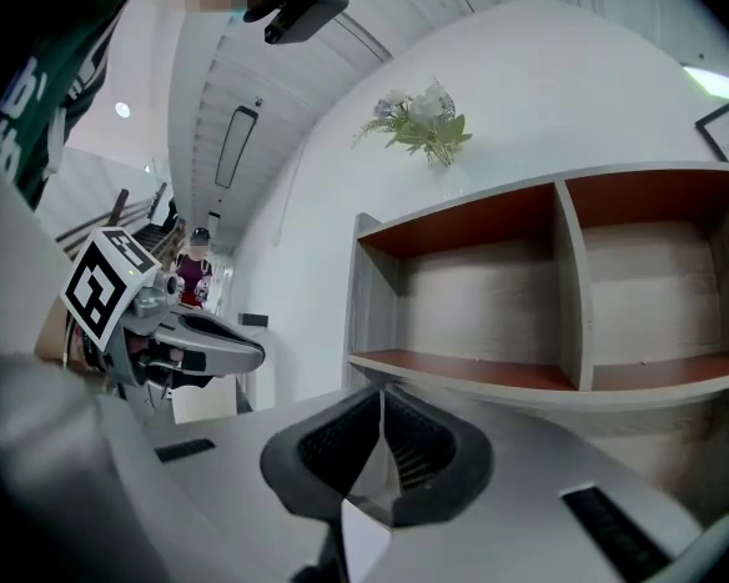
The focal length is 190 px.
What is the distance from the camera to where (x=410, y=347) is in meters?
0.383

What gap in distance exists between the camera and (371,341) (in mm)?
366

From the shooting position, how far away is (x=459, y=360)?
0.279 meters

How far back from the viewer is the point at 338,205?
0.730 meters

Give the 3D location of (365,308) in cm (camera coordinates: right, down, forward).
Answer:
(0.1, 3.4, 36.1)

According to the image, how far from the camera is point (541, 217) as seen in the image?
19.0 cm

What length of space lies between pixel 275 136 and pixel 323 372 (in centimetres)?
237.9

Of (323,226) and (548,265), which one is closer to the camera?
(548,265)

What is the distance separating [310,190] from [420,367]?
43.93 inches

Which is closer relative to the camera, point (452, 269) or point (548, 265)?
point (548, 265)

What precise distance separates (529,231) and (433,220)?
0.163 meters

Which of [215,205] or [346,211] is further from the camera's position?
[215,205]

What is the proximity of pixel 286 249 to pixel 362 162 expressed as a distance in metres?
0.677

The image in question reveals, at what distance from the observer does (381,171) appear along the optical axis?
0.574 meters

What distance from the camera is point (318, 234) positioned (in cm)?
80.4

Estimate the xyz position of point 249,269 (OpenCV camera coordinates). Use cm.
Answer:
(-133.1, -25.7, 200.5)

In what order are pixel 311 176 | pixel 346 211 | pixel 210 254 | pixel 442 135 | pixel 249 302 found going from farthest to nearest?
pixel 210 254, pixel 249 302, pixel 311 176, pixel 346 211, pixel 442 135

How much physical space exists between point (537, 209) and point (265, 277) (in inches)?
60.83

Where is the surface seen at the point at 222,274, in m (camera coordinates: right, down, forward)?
(-3.371, -0.414, 3.954)

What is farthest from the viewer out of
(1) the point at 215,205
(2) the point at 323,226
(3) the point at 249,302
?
(1) the point at 215,205

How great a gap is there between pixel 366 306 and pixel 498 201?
278 millimetres

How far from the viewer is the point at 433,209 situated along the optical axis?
0.242m

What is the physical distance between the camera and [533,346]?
21.8 cm
